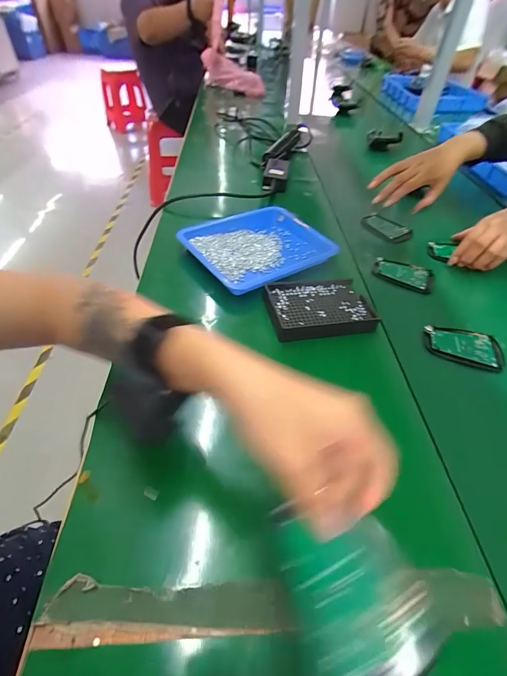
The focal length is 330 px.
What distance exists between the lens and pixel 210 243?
54.4 cm

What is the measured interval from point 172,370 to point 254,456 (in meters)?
0.085

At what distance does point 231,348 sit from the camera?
0.694ft

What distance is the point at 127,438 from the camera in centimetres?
36.8

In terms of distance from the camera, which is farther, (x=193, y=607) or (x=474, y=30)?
(x=474, y=30)

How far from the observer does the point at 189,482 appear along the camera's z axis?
0.381 m

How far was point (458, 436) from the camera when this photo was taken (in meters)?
0.561

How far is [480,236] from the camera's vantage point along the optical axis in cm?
54.2

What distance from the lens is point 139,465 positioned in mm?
373

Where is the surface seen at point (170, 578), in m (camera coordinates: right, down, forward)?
(-0.062, 0.180, 0.251)

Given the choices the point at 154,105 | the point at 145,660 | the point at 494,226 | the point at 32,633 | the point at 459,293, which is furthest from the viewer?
the point at 154,105

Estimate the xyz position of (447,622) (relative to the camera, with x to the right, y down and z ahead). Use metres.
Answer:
(0.143, 0.210, 0.247)

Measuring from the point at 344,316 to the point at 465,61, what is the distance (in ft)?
7.044

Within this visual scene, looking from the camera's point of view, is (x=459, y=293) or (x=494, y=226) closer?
(x=494, y=226)

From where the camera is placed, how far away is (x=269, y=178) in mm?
725

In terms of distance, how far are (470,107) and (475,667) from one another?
70.88 inches

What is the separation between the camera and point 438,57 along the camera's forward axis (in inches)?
41.22

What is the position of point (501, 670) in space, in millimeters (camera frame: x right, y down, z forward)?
(217, 291, 293)

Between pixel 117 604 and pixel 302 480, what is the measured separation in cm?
17.3

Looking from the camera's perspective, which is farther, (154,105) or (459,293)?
(154,105)

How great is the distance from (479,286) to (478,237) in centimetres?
10.1

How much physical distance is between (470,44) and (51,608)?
93.65 inches

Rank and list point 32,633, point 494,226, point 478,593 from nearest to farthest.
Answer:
point 32,633, point 478,593, point 494,226
